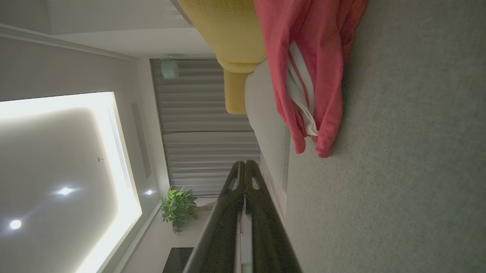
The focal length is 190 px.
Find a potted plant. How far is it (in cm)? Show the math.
Pixel: (178, 209)
Edges: (163, 210), (194, 210)
Apparent size = 194 - 163 = 31 px
Real size ≈ 59.4 cm
Distance from the camera = focal length · real size / apparent size = 190 · 59.4 / 31 = 364.1 cm
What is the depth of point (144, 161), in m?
3.68
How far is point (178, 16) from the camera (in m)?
1.59
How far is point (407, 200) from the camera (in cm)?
13.3
